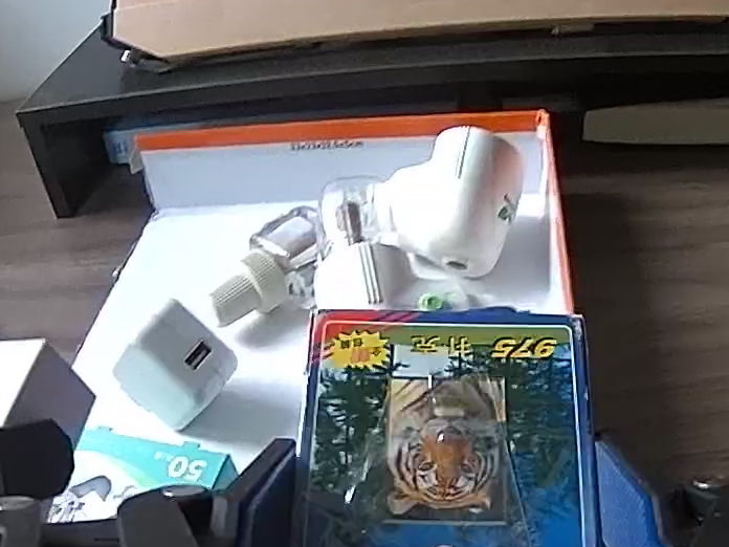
If an ultrasonic sensor beside the lens pinged both, which echo would return first: the card pack at pixel (444, 474) or the white charger cube at pixel (175, 369)?
[a] the card pack
[b] the white charger cube
[a]
From the camera's view, to catch the card pack at pixel (444, 474) before it topples sideways into the white charger cube at pixel (175, 369), put the support on its right or left side?
[a] left
[b] right
[a]
Suppose a depth sensor's output is colored so far things are bright and near things are dark. Which of the card pack at pixel (444, 474) or the white charger cube at pixel (175, 369) shows up brighter?
[a] the white charger cube
[b] the card pack
[a]
Sliding the white charger cube at pixel (175, 369) straight sideways out of the frame, which way is the shorter trip, right or left?
[a] left
[b] right
[a]
